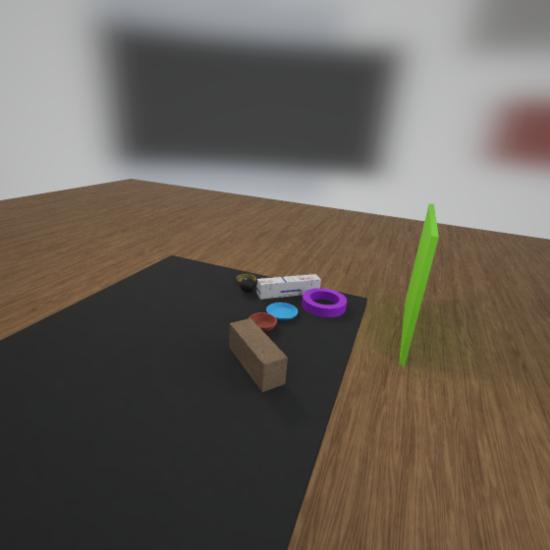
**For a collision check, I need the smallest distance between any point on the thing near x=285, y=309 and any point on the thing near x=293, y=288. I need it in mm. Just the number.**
47

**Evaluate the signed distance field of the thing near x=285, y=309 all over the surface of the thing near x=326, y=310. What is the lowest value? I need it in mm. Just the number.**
28

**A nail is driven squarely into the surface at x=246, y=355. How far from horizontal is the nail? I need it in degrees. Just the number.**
0

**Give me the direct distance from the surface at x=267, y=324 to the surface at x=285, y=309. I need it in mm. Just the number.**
85

